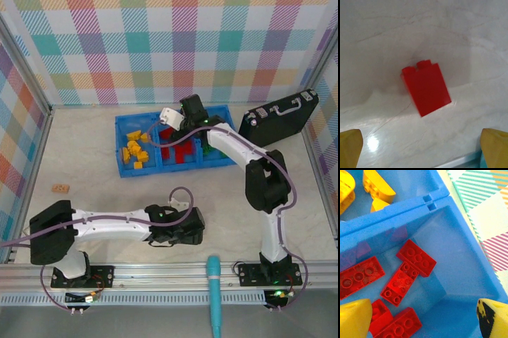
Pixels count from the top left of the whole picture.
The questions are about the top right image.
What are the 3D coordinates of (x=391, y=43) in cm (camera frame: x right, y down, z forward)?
(-3.2, -3.9, 13.3)

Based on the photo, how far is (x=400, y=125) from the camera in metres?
0.15

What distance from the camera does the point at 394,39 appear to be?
0.13 meters

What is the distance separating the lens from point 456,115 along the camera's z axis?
16.4cm

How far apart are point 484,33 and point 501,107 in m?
0.10

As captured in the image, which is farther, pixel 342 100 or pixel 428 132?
pixel 428 132

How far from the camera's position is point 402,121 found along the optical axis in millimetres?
147

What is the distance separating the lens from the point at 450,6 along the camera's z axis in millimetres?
144

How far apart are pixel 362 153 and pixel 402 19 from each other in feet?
0.47

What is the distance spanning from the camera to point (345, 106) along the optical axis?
0.423ft

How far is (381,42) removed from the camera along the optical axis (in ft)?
0.43

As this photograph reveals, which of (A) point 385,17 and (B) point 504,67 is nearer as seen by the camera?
(A) point 385,17

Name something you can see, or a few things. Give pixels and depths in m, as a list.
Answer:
- red brick [426, 87]: 0.118 m

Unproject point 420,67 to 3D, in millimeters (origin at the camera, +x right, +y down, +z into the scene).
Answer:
(-3, -14, 125)

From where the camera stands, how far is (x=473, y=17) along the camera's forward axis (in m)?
0.15

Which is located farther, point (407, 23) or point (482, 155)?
point (482, 155)

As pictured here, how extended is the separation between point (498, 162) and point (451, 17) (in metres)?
0.14

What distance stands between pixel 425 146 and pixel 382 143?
49mm
